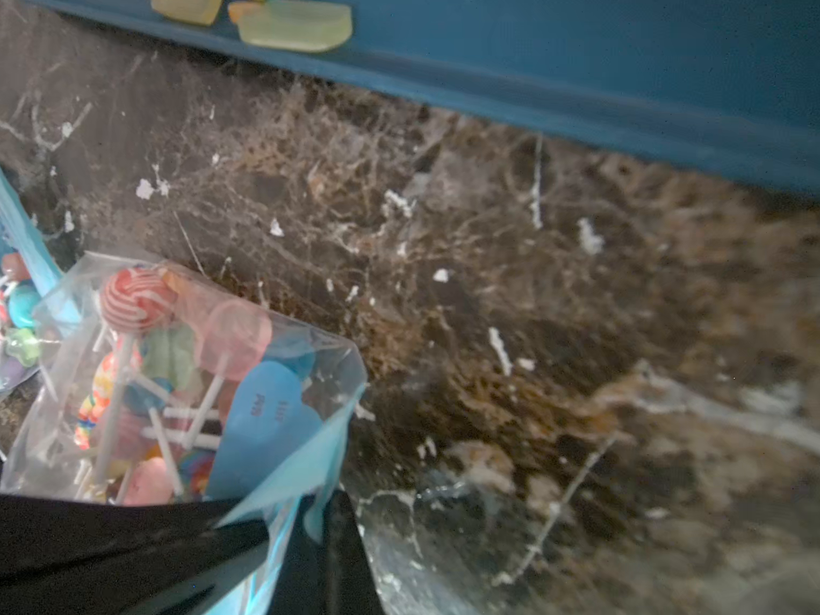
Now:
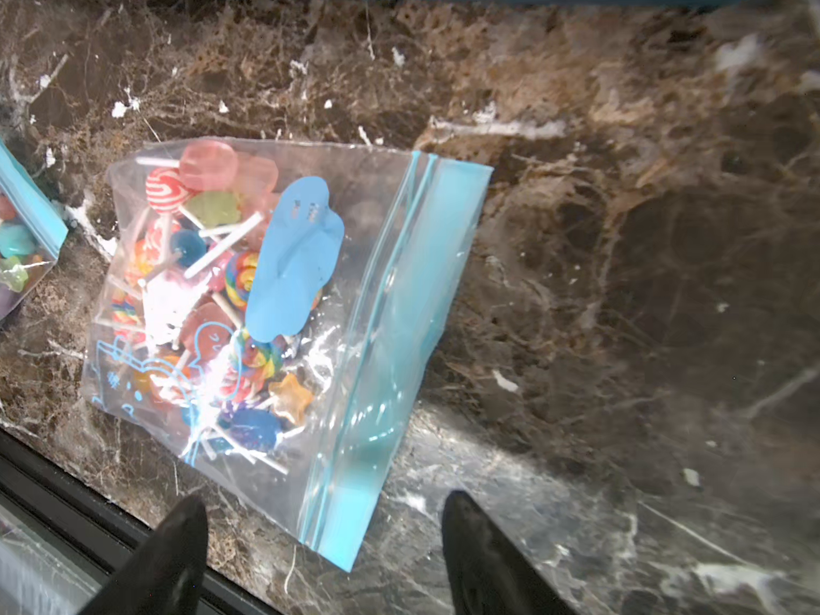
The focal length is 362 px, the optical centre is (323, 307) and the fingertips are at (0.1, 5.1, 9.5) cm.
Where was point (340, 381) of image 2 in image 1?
out of view
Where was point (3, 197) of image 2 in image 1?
[17, 257]
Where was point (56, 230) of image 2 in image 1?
[67, 315]
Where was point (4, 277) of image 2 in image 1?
[14, 350]
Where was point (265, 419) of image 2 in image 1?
out of view
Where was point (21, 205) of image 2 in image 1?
[33, 274]
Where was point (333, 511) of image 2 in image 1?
out of view
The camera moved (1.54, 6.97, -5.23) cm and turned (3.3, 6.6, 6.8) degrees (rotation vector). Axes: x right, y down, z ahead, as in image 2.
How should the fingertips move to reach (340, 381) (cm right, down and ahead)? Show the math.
In image 1: out of view, so can't triangulate
Estimated depth: about 12.1 cm
Right of the camera: about 0.6 cm
Down from the camera: about 2.3 cm
From the fingertips = (right, down, depth) - fingertips = (0.6, 2.3, 12.1) - (0.1, 5.1, 9.5) = (0.5, -2.8, 2.6) cm
Is that point where the fingertips would close? no
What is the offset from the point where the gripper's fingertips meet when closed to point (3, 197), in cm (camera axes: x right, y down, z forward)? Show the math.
In image 1: (17, 257)
Lens distortion: small
With the camera's turn undone = (17, 257) rotated by (-3.3, -6.6, -6.8) degrees = (-64, 317)
Shift in y = 317 - 197 = 120 px
Pixels from centre = 317 - 307 = 10 px
Depth = (focal length * move down - pixels from centre * move ahead) / shift = (362 * 6.97 - 10 * (-5.23)) / 120 = (2523.14 - (-52.3)) / 120 = 2575.44 / 120 = 21.5 cm
Right of the camera: about -19.1 cm
Down from the camera: about -6.0 cm
From the fingertips = (right, down, depth) - fingertips = (-19.1, -6.0, 21.5) - (0.1, 5.1, 9.5) = (-19.2, -11.1, 12.0) cm
Is that point where the fingertips would close? no
